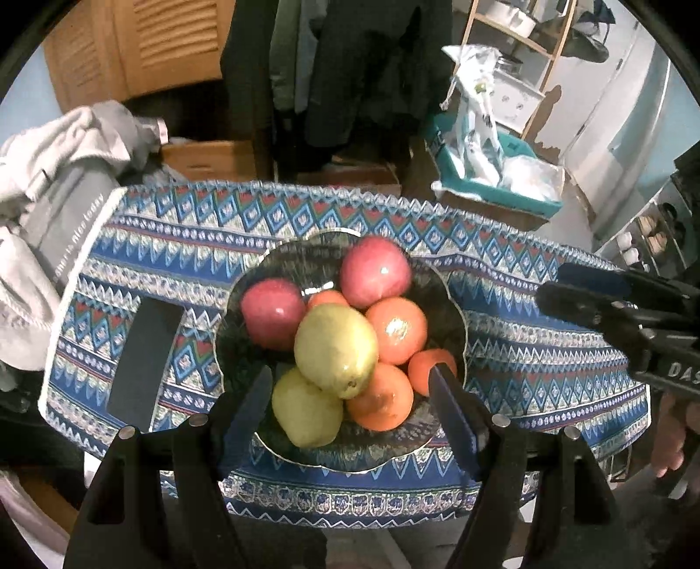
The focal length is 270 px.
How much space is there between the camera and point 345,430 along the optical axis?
0.242 m

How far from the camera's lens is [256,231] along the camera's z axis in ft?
1.082

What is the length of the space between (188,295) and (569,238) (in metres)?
1.544

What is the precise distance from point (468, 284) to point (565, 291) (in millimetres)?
211

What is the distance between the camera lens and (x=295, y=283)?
298 mm

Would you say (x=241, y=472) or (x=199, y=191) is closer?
(x=241, y=472)

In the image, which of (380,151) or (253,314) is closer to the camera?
(253,314)

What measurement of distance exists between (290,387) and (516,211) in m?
0.603

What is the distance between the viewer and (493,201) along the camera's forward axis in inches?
19.69

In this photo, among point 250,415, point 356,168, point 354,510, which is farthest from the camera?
point 356,168

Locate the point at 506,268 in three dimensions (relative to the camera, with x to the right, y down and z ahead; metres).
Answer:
(0.239, -0.041, 0.353)

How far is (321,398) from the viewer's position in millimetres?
206

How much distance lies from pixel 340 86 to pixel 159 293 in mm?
444

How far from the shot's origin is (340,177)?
28.62 inches

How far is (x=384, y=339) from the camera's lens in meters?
0.243

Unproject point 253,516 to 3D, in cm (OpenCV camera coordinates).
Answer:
(-9.2, 21.3, 18.1)

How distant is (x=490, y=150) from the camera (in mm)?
484

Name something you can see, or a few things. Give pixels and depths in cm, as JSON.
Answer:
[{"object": "bowl", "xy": [245, 302], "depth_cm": 23.5}, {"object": "dark phone", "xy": [145, 359], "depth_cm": 23.7}, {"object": "patterned cloth", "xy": [547, 350], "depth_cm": 31.4}]
